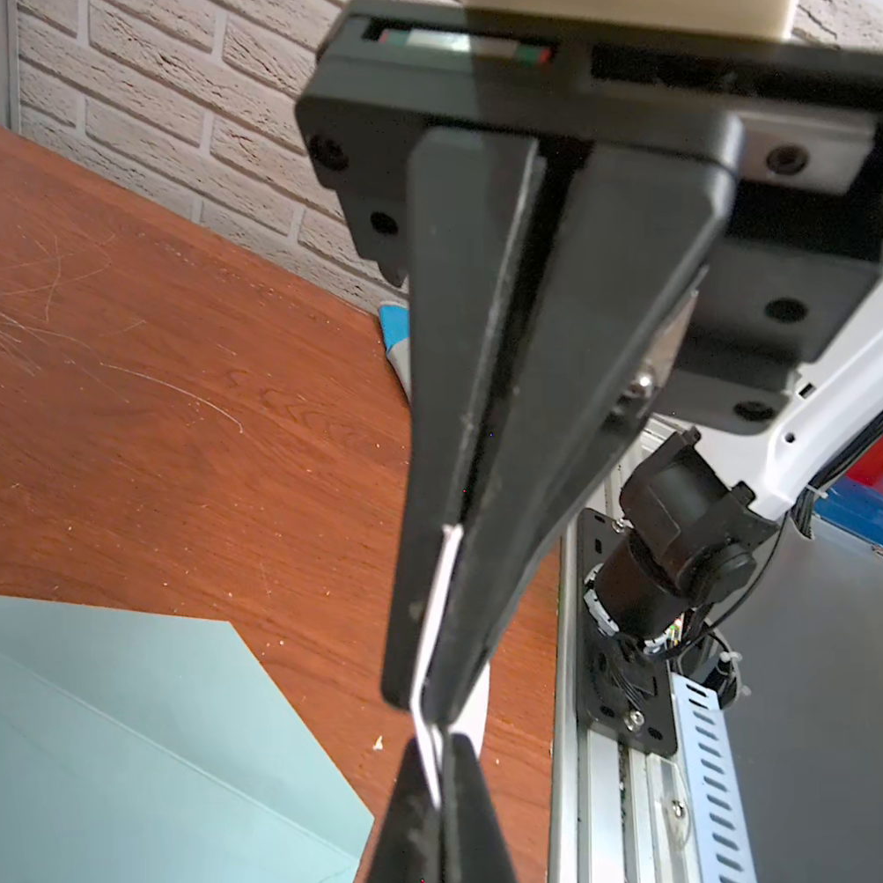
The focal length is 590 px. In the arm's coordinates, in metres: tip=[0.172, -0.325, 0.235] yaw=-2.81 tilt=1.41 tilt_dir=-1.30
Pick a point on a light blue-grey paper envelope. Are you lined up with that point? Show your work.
Light blue-grey paper envelope: at (89, 772)
Spot straight below the gripper: (435, 767)
Gap right in the picture: about -0.082 m
Gap up in the picture: about 0.084 m
Picture right, in the arm's axes = (cos(yaw), sin(yaw)) = (cos(-2.81), sin(-2.81)) = (-0.946, -0.326)
Picture up, in the arm's axes = (-sin(yaw), cos(yaw)) = (0.326, -0.946)
Move = gap right * picture right + gap up * picture up = -0.082 * (-0.946, -0.326) + 0.084 * (0.326, -0.946) = (0.105, -0.053) m
Goal = tip + move = (0.172, -0.325) + (0.105, -0.053) = (0.277, -0.378) m
Distance to move = sqrt(0.105^2 + (-0.053)^2) = 0.118 m
Lined up (within 0.02 m)? 0.118 >= 0.02, so no
